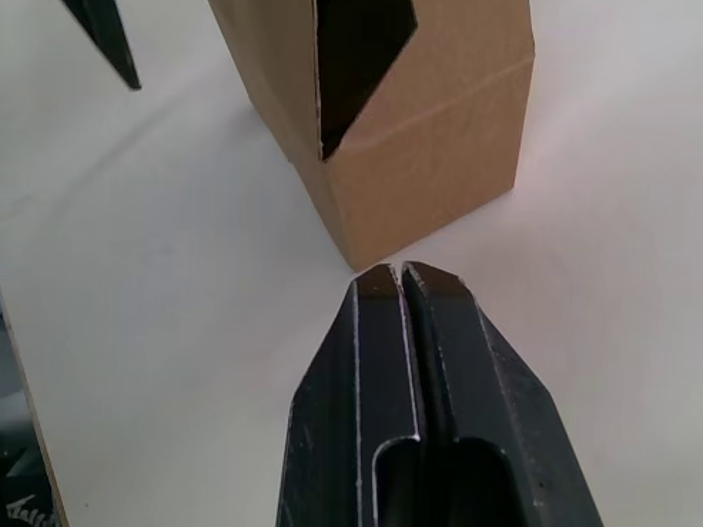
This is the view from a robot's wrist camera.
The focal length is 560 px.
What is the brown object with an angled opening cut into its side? It is a cardboard box.
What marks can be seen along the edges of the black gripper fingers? Pale scuffs and worn edges
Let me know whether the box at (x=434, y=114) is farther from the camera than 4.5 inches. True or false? true
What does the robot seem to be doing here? It seems to be holding its closed gripper near a cardboard box, though the exact task isn't clear.
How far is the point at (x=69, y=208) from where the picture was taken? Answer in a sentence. The point at (x=69, y=208) sits about 9.2 inches away.
